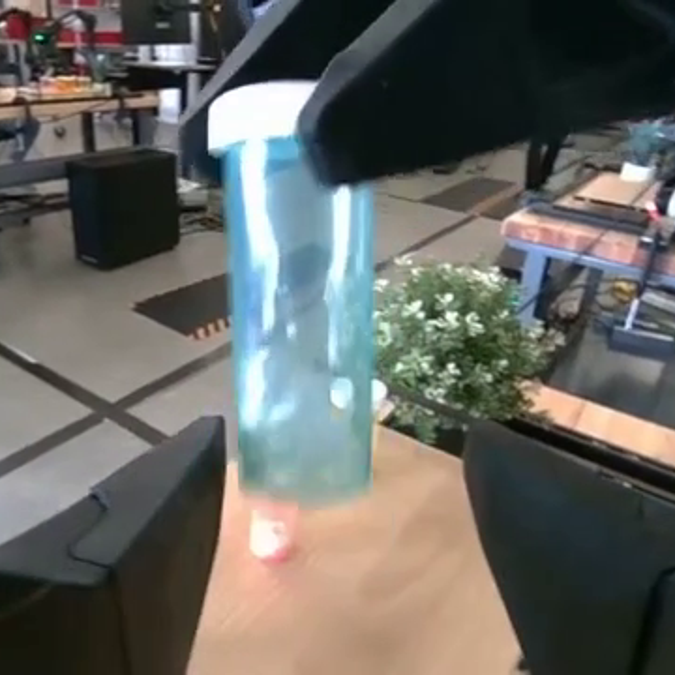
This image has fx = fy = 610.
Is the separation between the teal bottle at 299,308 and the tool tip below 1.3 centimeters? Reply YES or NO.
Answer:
NO
